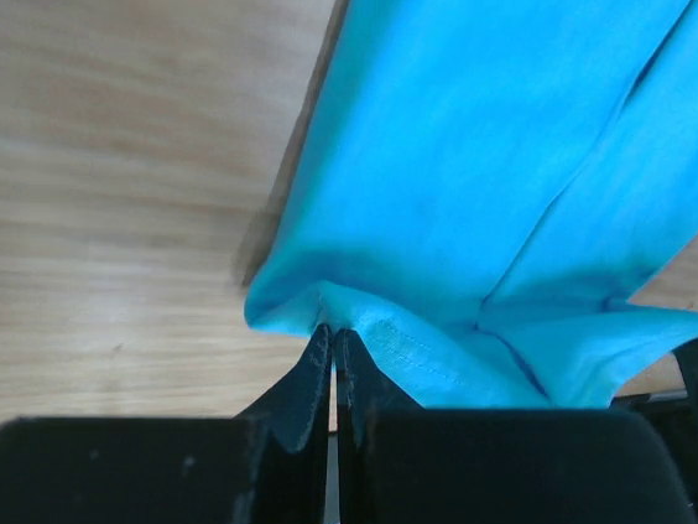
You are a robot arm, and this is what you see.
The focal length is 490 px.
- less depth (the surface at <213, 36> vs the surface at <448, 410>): the surface at <448, 410>
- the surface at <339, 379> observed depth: 10.3 centimeters
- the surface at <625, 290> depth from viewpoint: 25.7 centimeters
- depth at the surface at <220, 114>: 12.7 centimeters
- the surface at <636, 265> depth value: 24.8 centimeters
